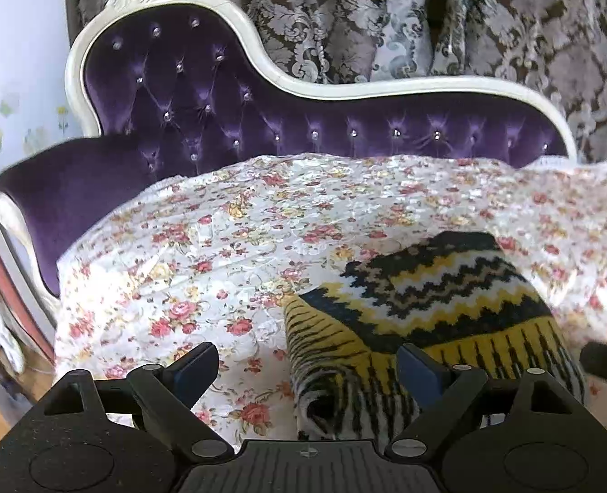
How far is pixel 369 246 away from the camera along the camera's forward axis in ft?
1.272

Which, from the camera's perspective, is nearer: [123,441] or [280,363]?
[123,441]

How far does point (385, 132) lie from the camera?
2.322ft

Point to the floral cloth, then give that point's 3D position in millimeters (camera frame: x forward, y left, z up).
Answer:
(220, 250), at (411, 102, -4)

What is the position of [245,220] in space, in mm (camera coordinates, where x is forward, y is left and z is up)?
(480, 82, 37)

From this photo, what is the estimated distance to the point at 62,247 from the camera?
492mm

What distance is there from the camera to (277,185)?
0.584 m

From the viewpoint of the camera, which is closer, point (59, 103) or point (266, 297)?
point (266, 297)

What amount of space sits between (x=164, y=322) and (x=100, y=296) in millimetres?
191

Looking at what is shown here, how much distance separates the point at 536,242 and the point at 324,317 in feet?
1.073

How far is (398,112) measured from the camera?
2.247 feet

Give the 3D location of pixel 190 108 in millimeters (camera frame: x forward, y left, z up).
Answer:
(710, 260, 322)

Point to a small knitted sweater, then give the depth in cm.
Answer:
(438, 300), 23.7 cm

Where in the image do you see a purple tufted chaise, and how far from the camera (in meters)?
(202,100), 0.710 meters

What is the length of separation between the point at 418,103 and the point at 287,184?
1.171ft

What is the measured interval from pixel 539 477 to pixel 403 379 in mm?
85

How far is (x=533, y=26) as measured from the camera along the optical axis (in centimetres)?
52.5

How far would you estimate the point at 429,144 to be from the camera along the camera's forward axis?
2.257 ft

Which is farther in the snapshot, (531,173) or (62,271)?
(531,173)

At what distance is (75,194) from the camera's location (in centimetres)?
52.8
